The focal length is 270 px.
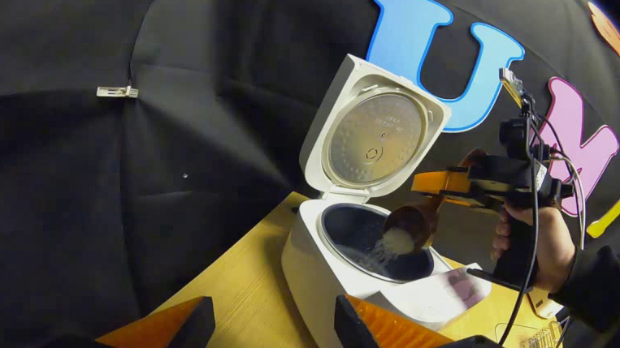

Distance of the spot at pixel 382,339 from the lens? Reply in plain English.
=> Its depth is about 89 mm.
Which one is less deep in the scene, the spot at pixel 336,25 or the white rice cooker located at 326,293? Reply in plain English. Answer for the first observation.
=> The white rice cooker located at 326,293 is the nearer one.
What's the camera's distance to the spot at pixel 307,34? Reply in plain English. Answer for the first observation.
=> 485 mm from the camera.
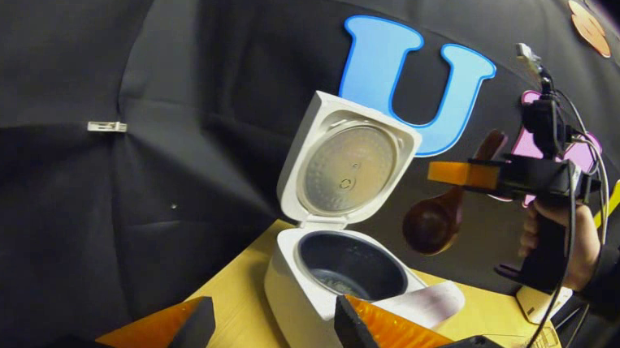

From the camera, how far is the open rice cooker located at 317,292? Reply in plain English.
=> 304 mm, roughly.
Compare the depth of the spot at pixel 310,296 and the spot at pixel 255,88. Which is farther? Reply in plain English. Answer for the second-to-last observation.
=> The farther one is the spot at pixel 255,88.
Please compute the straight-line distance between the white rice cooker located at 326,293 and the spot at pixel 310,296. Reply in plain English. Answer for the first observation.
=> The distance is about 45 mm.
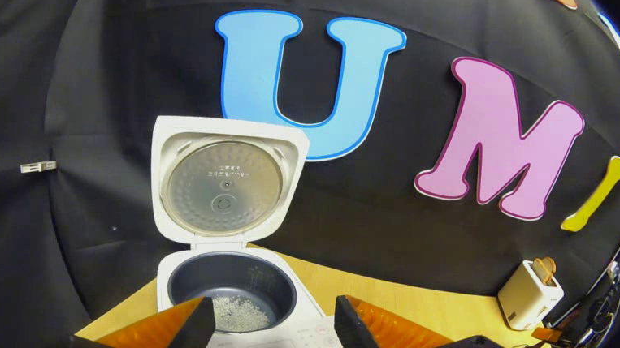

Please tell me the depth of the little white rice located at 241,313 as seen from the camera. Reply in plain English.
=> I'd say 405 mm.
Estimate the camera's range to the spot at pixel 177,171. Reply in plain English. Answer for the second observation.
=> Roughly 609 mm from the viewpoint.
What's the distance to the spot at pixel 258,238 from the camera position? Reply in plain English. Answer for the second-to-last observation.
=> About 657 mm from the camera.
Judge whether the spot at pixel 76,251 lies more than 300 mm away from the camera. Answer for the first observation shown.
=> Yes.
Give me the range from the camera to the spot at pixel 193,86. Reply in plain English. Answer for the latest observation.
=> Somewhere near 466 mm.
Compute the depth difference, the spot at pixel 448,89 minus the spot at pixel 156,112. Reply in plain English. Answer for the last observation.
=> That's about -126 mm.
